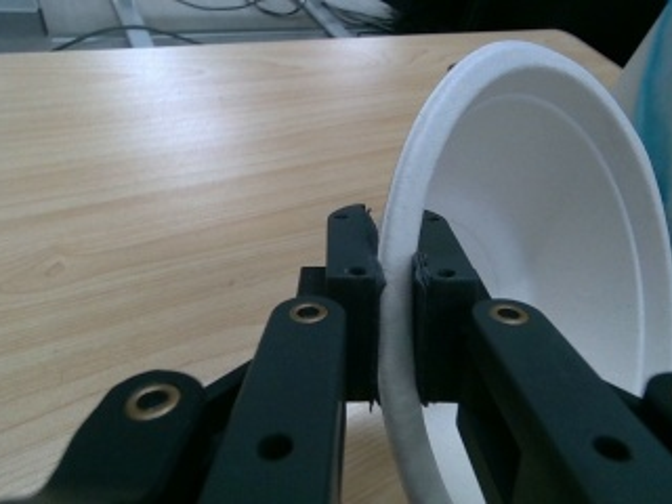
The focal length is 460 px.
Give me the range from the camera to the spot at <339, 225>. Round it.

approximately 4 in

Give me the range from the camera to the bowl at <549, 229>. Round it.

approximately 7 in

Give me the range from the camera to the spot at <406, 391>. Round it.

approximately 4 in

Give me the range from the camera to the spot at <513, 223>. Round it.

approximately 7 in

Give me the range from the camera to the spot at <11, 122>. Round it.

approximately 11 in

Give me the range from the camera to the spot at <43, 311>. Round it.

approximately 8 in

